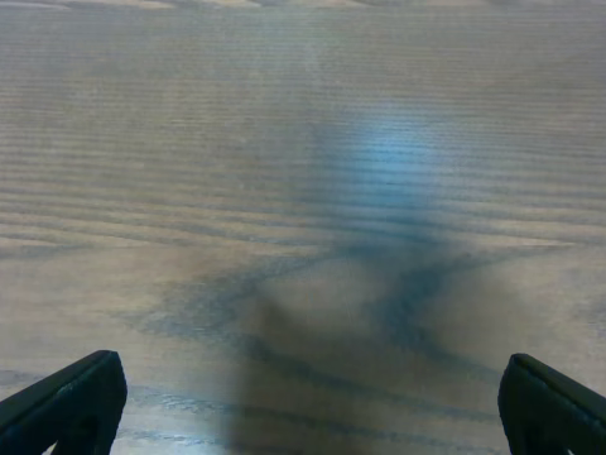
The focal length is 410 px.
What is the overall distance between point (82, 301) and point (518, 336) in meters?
0.206

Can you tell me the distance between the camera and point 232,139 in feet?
0.771

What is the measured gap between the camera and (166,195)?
0.726ft

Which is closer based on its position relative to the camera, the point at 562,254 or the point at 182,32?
the point at 562,254

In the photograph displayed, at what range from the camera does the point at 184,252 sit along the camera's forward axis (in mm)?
207

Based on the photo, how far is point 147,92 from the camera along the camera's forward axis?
25.1 cm

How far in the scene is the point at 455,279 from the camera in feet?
0.647

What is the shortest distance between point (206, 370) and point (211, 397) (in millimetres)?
12

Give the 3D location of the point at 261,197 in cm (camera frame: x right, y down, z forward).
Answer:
(-2.2, -1.6, 21.9)

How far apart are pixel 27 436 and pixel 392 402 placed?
144 millimetres

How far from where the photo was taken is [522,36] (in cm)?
26.3

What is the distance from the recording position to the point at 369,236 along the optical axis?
8.18 inches

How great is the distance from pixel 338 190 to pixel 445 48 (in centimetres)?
12.5

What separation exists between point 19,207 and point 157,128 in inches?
3.33

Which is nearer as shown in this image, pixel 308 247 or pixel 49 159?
pixel 308 247

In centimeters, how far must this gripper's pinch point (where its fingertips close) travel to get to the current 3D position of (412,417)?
10.2

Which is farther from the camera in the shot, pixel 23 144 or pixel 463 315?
pixel 23 144

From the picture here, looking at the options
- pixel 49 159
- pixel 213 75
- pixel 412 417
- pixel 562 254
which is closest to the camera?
pixel 412 417

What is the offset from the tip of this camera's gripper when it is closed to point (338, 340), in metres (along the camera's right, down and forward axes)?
(0.016, 0.018, 0.092)

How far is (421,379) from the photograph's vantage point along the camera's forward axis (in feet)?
0.588

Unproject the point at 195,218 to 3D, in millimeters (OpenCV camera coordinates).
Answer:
(-56, -5, 215)

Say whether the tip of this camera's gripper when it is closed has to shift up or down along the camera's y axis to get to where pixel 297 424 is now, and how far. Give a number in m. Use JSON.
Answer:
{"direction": "down", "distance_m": 0.050}

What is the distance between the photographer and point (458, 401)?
17.5cm

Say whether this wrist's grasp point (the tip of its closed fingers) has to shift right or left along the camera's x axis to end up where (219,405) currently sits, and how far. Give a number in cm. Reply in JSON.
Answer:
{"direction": "left", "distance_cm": 3.7}

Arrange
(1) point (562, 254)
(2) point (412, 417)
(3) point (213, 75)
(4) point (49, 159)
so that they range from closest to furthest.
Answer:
(2) point (412, 417) → (1) point (562, 254) → (4) point (49, 159) → (3) point (213, 75)

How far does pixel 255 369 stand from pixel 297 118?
0.141m

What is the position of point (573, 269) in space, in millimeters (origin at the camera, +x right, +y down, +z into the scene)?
(133, 21, 197)
